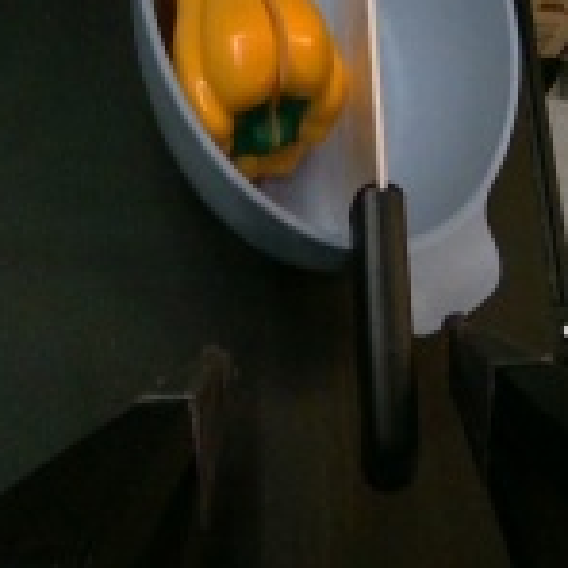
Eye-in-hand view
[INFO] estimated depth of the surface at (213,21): 6.5 in.
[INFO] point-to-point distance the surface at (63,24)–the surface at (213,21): 2.2 in.
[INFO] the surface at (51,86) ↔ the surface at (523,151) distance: 6.9 in.
